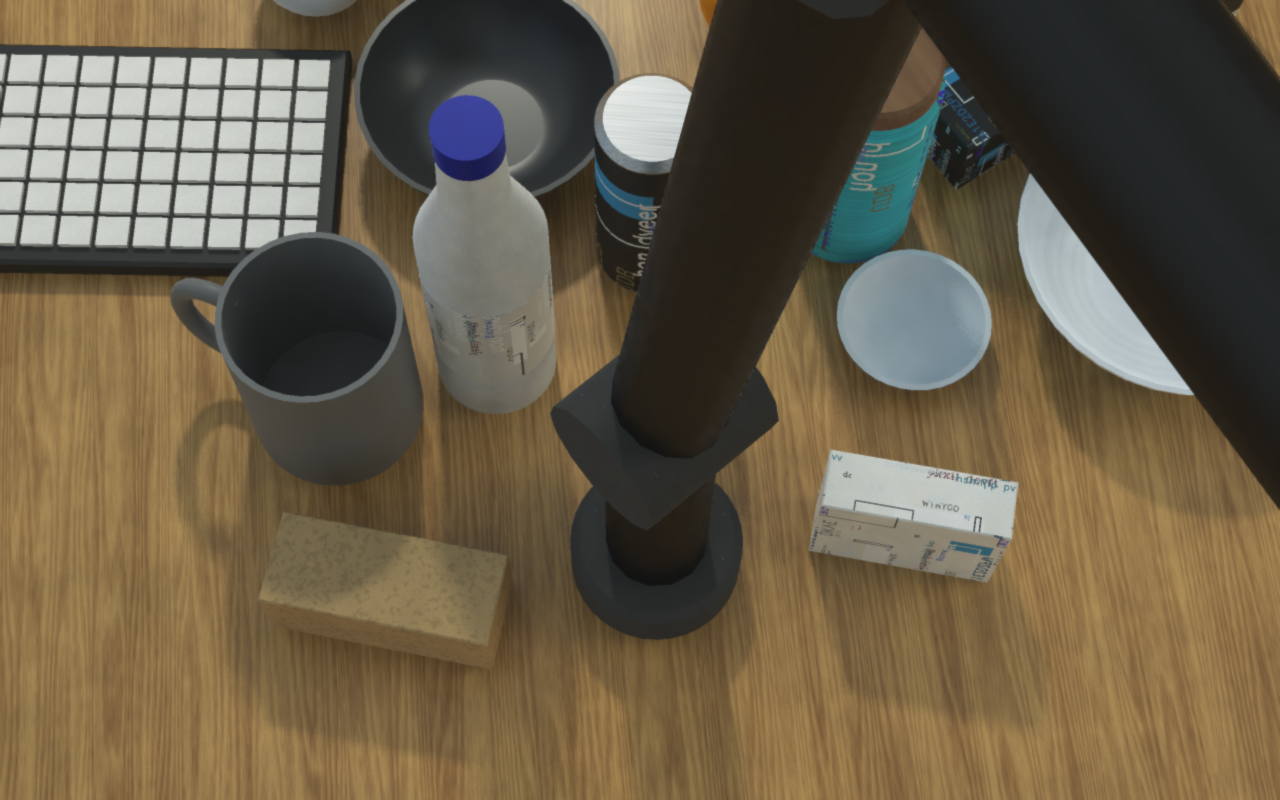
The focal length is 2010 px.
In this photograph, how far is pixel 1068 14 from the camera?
0.366m

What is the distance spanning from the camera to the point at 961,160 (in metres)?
1.031

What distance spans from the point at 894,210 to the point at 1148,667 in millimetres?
252

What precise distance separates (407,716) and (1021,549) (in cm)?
30.7

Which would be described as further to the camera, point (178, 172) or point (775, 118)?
point (178, 172)

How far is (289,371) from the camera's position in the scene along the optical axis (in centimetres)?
100.8

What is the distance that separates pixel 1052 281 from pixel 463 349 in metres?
0.304

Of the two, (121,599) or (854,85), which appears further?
(121,599)

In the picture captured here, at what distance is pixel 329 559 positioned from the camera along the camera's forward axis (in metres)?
0.930

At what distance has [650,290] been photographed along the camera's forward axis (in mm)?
643

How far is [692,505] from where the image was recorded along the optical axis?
84.3cm

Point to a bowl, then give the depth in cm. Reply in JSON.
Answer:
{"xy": [497, 63], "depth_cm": 107.7}

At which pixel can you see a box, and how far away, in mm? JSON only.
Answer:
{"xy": [387, 590], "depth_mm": 924}

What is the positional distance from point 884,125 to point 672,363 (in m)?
0.282

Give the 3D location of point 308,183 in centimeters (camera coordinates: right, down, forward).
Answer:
(-17.1, -11.2, 103.6)

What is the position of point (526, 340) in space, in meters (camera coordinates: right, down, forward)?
(-0.053, -0.028, 0.937)

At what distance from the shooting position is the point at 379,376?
0.902 m

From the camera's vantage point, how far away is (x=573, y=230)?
104.5 cm

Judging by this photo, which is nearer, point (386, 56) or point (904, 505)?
point (904, 505)
